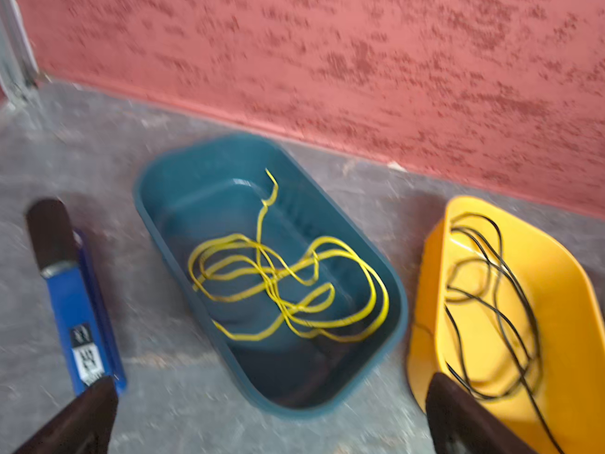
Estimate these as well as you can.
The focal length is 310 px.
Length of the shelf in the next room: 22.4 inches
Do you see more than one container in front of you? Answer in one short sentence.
Yes, I see more than one container.
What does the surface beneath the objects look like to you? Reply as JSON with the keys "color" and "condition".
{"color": "grey", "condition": "worn and blotchy"}
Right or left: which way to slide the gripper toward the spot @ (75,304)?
Hmm, left.
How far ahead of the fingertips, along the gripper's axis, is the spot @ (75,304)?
Approx. 11.4 cm.
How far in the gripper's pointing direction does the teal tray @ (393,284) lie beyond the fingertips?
That'd be 15.8 cm.
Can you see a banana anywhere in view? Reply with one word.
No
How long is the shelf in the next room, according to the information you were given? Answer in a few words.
22.4 inches long
